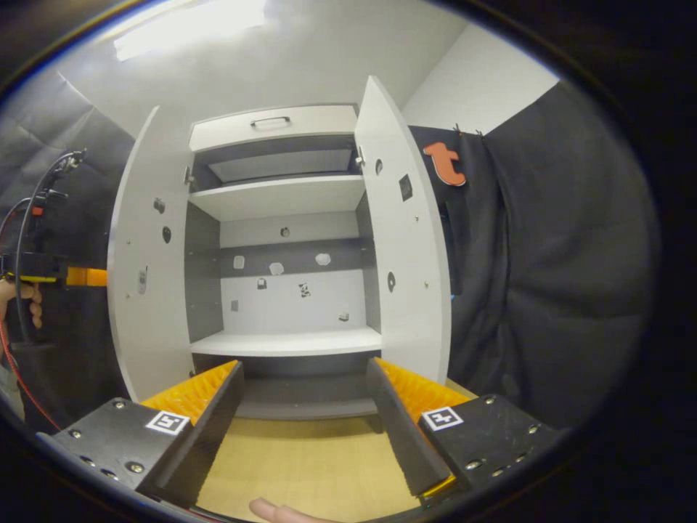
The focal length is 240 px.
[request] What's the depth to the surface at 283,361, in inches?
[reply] About 27 inches.
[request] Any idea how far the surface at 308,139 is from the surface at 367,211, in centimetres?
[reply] About 27 centimetres.
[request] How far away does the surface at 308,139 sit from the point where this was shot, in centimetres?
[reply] About 52 centimetres.
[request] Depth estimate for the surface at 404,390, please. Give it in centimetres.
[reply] About 11 centimetres.
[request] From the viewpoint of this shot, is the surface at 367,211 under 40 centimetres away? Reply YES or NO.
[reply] NO.
